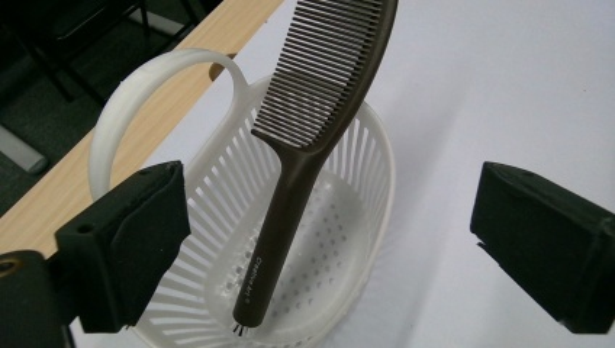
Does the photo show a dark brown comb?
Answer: Yes.
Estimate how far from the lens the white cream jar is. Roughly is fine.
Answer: Not visible.
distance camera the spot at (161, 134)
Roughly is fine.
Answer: 28 centimetres.
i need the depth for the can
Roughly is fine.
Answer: Can't see any can.
